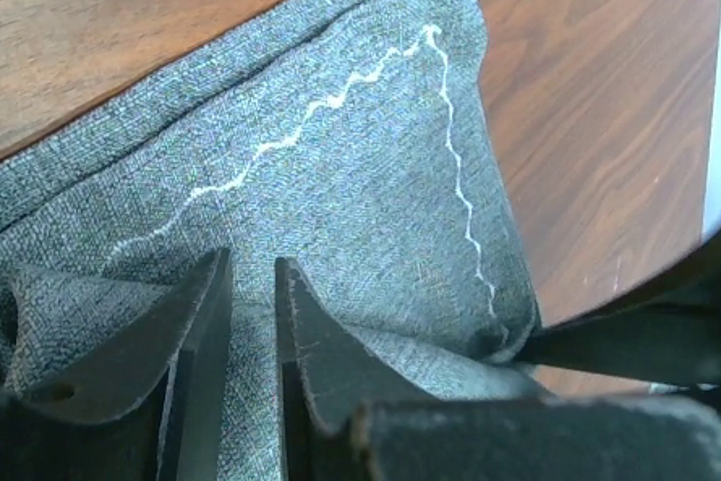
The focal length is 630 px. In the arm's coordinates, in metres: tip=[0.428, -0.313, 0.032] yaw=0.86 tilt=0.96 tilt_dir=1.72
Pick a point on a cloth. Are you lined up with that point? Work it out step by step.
Cloth: at (316, 136)
Spot straight below the gripper: (209, 253)
Offset right in the image ≈ 0.036 m
Offset up in the image ≈ 0.027 m
Image right, in the arm's axes = (cos(yaw), sin(yaw)) = (cos(0.86), sin(0.86)) = (0.652, 0.758)
Image up, in the arm's axes = (-sin(yaw), cos(yaw)) = (-0.758, 0.652)
Move = offset right × image right + offset up × image up = 0.036 × (0.652, 0.758) + 0.027 × (-0.758, 0.652) = (0.003, 0.045) m
Goal = tip + move = (0.428, -0.313) + (0.003, 0.045) = (0.431, -0.268) m
Length of the move = √(0.003² + 0.045²) = 0.045 m
Lined up (within 0.02 m)? 0.045 ≥ 0.02, so no
